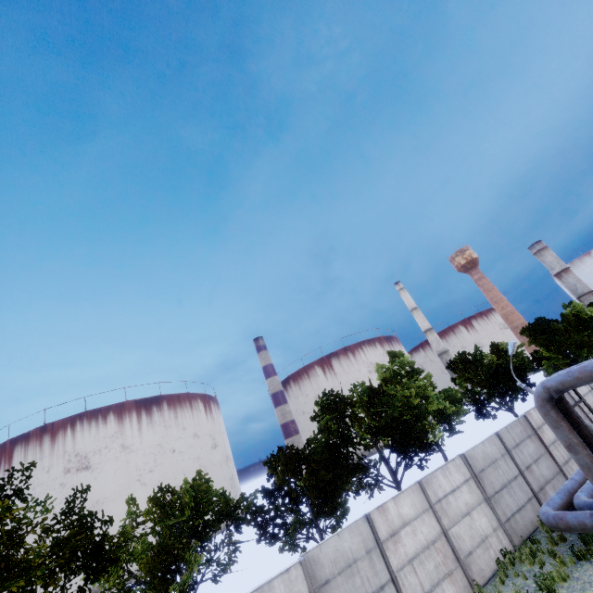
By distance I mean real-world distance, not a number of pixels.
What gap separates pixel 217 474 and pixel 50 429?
35742 millimetres

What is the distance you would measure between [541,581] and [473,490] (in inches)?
139

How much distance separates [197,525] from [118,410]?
59978 mm

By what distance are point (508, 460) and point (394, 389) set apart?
235 inches

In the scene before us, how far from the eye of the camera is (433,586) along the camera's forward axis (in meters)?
10.3

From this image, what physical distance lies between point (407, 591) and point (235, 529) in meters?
8.33

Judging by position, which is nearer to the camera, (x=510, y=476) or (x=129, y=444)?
(x=510, y=476)

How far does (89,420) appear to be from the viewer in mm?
60500

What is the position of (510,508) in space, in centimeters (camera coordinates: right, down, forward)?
(941, 929, 1301)

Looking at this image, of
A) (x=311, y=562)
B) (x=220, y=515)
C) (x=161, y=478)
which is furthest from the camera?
(x=161, y=478)

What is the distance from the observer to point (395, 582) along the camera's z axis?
9914 millimetres

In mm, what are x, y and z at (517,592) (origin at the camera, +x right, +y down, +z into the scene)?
(6807, 9119, 9133)

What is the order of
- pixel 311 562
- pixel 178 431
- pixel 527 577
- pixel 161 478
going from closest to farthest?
pixel 311 562 < pixel 527 577 < pixel 161 478 < pixel 178 431

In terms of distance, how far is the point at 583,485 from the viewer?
12531mm

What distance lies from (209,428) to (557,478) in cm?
7471

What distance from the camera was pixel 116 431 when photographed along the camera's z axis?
200 ft

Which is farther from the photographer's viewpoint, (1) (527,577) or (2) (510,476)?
(2) (510,476)

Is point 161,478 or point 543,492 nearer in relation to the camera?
point 543,492

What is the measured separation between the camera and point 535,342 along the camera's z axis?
28906mm

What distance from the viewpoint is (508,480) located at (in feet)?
45.1

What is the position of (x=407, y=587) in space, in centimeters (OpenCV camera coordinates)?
(373, 981, 998)

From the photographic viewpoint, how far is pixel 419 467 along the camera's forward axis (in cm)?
1582

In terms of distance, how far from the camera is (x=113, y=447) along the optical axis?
194 ft
